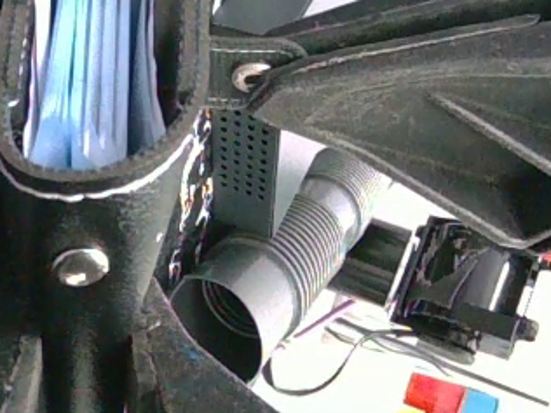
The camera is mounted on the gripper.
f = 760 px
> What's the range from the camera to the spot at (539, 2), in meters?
around 0.170 meters
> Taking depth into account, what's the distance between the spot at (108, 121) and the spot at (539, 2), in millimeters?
around 107 millimeters
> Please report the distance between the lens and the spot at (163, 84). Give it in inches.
around 4.1 inches
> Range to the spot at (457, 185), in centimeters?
around 19.5 centimeters
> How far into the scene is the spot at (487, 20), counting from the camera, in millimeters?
around 171 millimeters
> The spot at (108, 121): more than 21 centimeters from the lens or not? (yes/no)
no
